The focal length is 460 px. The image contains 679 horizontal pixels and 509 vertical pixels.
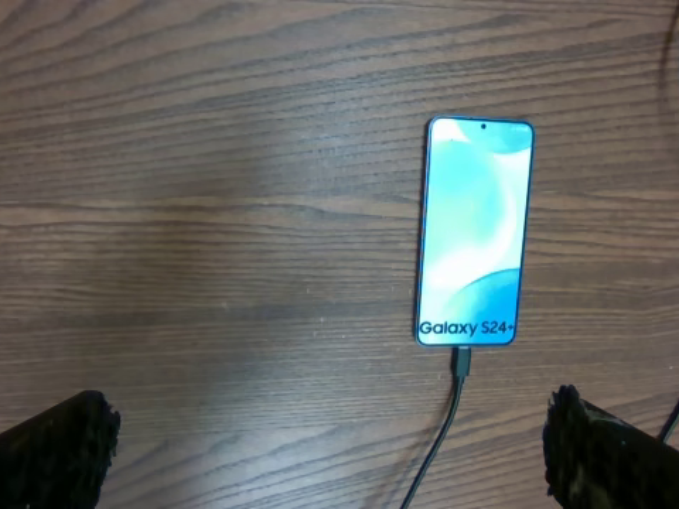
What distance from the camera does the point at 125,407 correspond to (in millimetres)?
305

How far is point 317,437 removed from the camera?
1.080 feet

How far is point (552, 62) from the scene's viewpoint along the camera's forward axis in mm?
316

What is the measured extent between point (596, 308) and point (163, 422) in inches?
12.85

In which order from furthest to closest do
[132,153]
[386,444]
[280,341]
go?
1. [386,444]
2. [280,341]
3. [132,153]

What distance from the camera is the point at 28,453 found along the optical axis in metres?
0.07

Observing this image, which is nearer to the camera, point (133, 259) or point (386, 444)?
point (133, 259)

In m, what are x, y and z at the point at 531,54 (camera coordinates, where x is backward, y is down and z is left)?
(-0.313, -0.137, -0.131)

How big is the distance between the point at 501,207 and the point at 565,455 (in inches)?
9.62

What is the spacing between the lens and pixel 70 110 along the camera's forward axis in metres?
0.27

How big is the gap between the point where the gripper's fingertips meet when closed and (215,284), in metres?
0.22

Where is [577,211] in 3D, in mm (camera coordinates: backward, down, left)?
(-336, -32, -174)

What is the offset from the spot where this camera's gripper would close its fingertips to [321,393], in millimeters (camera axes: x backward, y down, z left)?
(-230, 65, 11)

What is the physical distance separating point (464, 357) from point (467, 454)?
0.271 ft

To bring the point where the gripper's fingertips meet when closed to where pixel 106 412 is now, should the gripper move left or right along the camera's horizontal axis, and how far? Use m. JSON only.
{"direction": "left", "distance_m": 0.047}

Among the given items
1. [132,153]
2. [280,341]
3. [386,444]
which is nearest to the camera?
[132,153]

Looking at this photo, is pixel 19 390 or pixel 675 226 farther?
pixel 675 226

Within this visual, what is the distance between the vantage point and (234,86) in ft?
0.94

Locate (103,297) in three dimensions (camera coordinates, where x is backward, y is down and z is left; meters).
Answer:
(-0.292, 0.028, 0.151)

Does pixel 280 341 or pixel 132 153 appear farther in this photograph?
pixel 280 341

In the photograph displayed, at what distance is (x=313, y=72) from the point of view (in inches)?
11.52

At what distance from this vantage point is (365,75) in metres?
0.30

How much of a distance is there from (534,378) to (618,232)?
12.7 cm

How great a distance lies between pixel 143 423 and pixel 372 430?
160 mm

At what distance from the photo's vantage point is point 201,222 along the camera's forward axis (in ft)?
0.97

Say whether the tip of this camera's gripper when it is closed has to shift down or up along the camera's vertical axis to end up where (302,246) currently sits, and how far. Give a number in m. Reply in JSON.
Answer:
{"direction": "up", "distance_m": 0.039}

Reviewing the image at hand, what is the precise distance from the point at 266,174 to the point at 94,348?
159 millimetres
